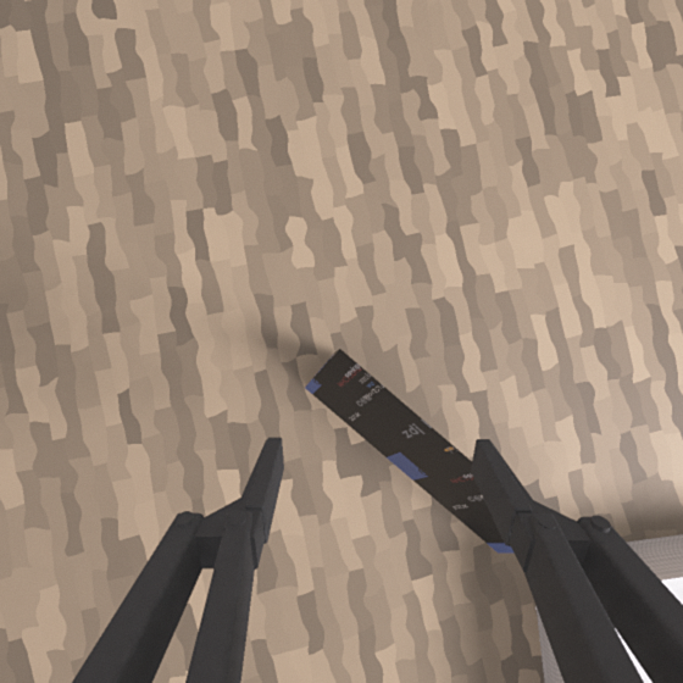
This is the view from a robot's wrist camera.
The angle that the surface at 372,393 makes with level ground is 58°.
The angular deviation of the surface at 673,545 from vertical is 0°.
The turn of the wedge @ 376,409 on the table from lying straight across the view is 40°.
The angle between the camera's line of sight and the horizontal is 85°.
